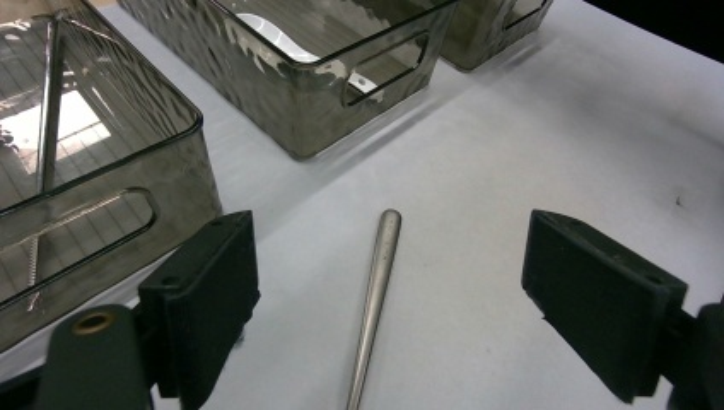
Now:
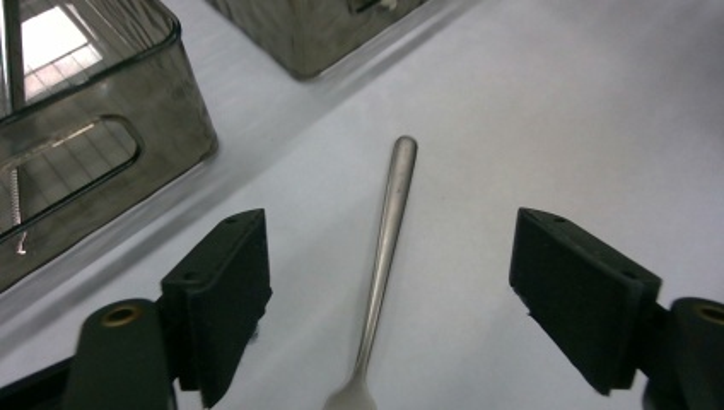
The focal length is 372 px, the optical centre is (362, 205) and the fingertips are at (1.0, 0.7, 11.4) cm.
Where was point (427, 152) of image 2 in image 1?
[411, 224]
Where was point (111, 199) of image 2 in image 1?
[122, 262]
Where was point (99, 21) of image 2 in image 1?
[128, 110]
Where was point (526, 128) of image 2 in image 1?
[499, 203]
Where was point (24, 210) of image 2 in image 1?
[40, 272]
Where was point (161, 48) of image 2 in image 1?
[184, 135]
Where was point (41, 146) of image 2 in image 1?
[72, 214]
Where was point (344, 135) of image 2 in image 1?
[335, 209]
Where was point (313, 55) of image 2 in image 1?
[310, 139]
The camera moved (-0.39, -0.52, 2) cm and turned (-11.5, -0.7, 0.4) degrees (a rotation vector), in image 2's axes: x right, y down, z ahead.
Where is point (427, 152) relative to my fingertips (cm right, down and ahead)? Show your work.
Match in image 1: (411, 224)
Lens distortion: small, but there's too little parallax to triangulate reliably
Estimated depth ≈ 21.2 cm
Right of the camera = (x − centre x) × depth / focal length = (427 − 362) × 21.2 / 372 = 3.7 cm
Down from the camera = (y − centre y) × depth / focal length = (152 − 205) × 21.2 / 372 = -3.0 cm
Offset = (right, down, depth) − fingertips = (3.7, -3.0, 21.2) − (1.0, 0.7, 11.4) = (2.7, -3.7, 9.8) cm
Between the fingers? no
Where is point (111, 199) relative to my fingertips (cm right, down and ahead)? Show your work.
Match in image 1: (122, 262)
Lens distortion: small
With the camera's turn undone = (122, 262) rotated by (11.5, 0.7, -0.4) degrees = (131, 188)
Parallax in x = 131 − 111 = 20 px
Pixels from centre = 131 − 362 = -231 px
Depth = (focal length × move right − pixels from centre × move ahead) / parallax = (372 × (-0.39) − (-231) × 2) / 20 = (-145.08 − (-462)) / 20 = 316.92 / 20 = 15.8 cm
Right of the camera = (x − centre x) × depth / focal length = (111 − 362) × 15.8 / 372 = -10.7 cm
Down from the camera = (y − centre y) × depth / focal length = (199 − 205) × 15.8 / 372 = -0.3 cm
Offset = (right, down, depth) − fingertips = (-10.7, -0.3, 15.8) − (1.0, 0.7, 11.4) = (-11.7, -1.0, 4.4) cm
Between the fingers? no
